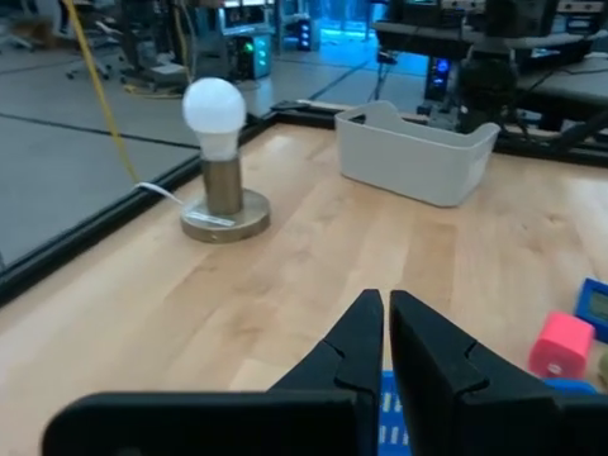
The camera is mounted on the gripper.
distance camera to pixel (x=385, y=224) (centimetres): 47.0
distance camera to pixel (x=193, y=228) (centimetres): 43.9
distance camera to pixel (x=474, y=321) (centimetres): 33.3
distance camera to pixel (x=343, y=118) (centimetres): 56.7
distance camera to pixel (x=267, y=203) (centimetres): 48.2
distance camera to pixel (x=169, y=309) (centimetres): 35.2
